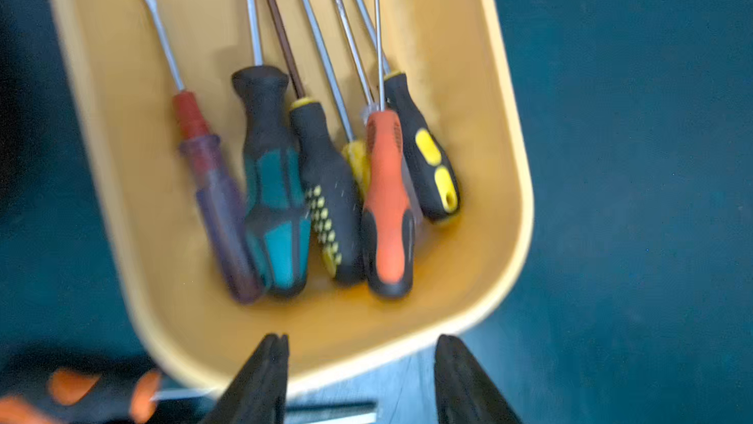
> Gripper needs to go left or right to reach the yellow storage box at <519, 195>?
right
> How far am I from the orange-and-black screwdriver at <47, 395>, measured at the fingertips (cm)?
16.4
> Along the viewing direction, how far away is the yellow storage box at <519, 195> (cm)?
15.0
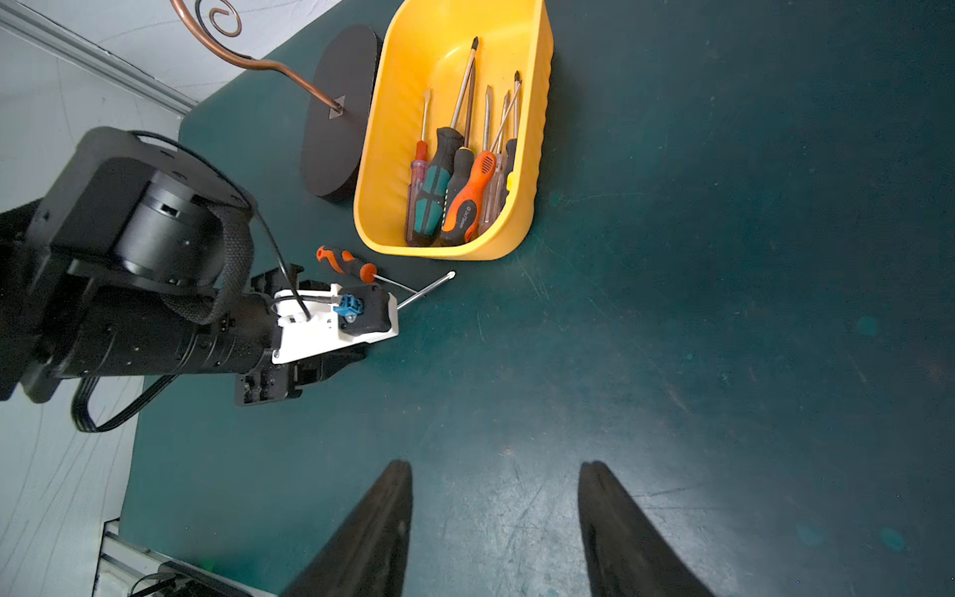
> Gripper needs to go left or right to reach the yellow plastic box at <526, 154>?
right
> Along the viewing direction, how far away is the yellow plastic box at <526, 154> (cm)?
26.4
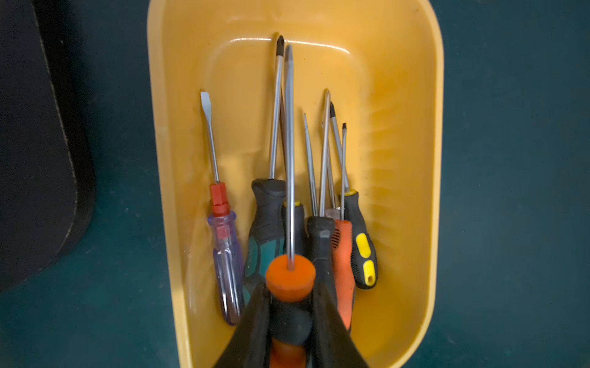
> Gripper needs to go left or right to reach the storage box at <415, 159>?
right
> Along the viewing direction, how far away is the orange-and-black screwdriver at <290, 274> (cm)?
8.0
